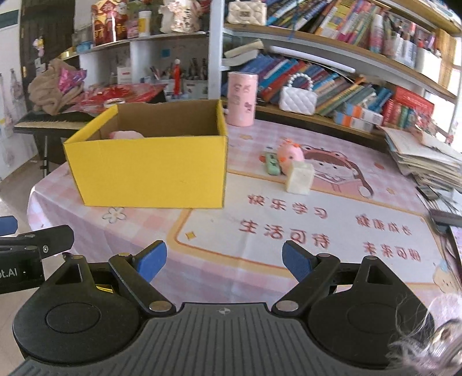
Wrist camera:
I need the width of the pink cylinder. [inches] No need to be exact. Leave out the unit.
3
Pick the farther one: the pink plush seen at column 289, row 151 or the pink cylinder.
pink cylinder
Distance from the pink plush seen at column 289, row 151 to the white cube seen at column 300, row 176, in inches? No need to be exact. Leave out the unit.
3
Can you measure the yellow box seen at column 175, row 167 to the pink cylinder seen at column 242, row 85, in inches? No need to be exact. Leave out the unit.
16
